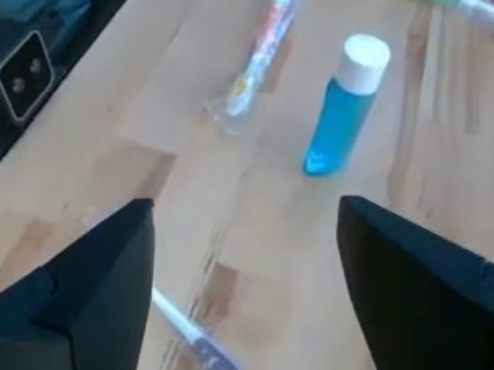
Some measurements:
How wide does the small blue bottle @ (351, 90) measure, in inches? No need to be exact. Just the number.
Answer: 1
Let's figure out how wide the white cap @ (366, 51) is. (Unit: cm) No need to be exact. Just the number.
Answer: 2
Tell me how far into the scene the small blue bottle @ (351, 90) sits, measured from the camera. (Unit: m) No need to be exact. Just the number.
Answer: 0.26
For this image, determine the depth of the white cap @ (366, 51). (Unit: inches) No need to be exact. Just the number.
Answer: 10
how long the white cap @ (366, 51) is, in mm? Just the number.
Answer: 29
